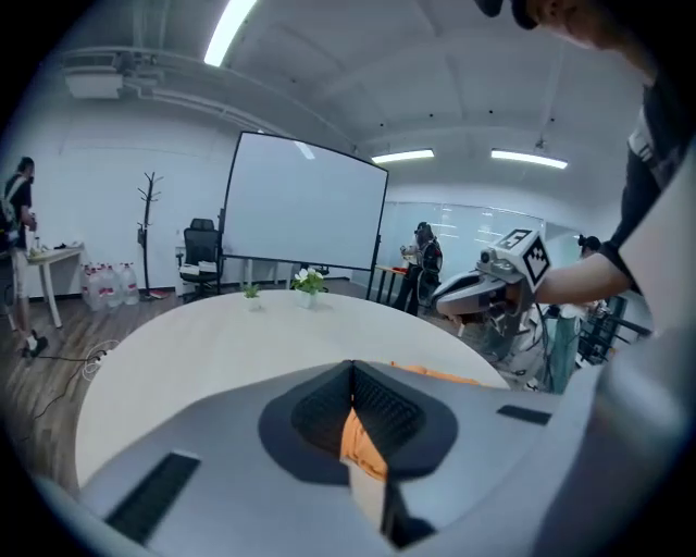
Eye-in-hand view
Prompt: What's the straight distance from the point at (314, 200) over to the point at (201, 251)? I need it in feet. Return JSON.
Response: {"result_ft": 6.4}

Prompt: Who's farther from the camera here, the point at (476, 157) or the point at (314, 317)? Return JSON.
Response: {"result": "point at (476, 157)"}

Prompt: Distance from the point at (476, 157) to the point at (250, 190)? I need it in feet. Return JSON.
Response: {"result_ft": 13.7}

